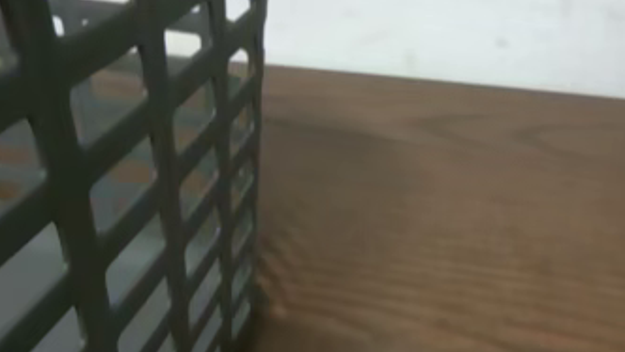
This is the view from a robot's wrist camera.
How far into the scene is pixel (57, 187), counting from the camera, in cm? 12.8
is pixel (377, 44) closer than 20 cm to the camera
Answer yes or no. no
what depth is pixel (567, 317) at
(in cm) 32.2
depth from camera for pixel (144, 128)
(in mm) 156
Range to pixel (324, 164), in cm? 46.1
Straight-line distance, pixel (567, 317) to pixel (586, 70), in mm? 313
